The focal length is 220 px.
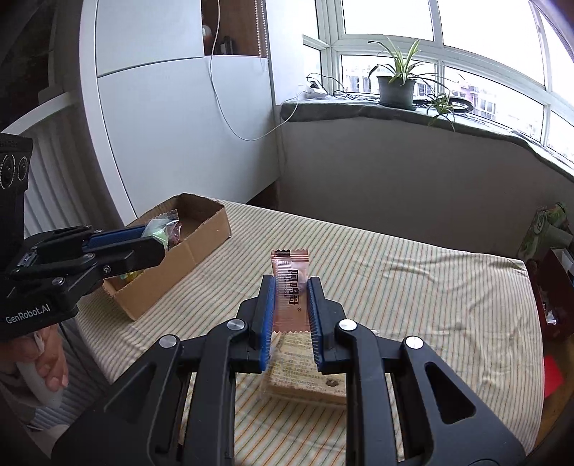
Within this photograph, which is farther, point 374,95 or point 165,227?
point 374,95

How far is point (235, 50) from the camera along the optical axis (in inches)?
25.35

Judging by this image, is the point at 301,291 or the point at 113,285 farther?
the point at 113,285

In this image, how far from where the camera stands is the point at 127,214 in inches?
15.55

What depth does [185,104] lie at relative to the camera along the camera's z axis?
0.457 m

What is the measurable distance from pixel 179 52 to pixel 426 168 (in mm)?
798

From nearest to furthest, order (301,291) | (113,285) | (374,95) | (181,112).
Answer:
(301,291) < (113,285) < (181,112) < (374,95)

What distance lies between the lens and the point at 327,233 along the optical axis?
0.396 metres

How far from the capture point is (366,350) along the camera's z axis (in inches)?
2.38

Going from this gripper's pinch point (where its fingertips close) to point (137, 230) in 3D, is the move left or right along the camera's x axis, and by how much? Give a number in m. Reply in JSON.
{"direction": "left", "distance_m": 0.097}

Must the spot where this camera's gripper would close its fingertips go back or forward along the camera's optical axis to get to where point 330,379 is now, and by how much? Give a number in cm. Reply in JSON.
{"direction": "forward", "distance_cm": 3.7}

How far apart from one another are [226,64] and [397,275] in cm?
69.3

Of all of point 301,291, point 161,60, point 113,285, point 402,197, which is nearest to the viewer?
point 301,291

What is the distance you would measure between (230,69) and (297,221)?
520 mm

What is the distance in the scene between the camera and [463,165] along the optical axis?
0.527 metres

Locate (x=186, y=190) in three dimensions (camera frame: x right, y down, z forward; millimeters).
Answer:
(-273, -96, 546)

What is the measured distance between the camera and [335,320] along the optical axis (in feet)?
0.265

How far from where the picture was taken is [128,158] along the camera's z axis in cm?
37.1

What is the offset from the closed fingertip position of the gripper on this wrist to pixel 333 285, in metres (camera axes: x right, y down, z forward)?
(0.064, 0.047, 0.174)

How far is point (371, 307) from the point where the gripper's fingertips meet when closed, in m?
0.188

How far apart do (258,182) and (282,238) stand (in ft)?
1.566

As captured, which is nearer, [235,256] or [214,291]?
[214,291]

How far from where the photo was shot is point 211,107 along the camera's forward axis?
0.531 metres

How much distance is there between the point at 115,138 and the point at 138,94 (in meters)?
0.111

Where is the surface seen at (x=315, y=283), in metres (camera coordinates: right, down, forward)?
(0.013, 0.028, 0.107)

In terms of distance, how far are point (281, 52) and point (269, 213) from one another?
2.330 feet

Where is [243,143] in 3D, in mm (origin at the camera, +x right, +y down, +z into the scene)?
(-148, -277, 694)
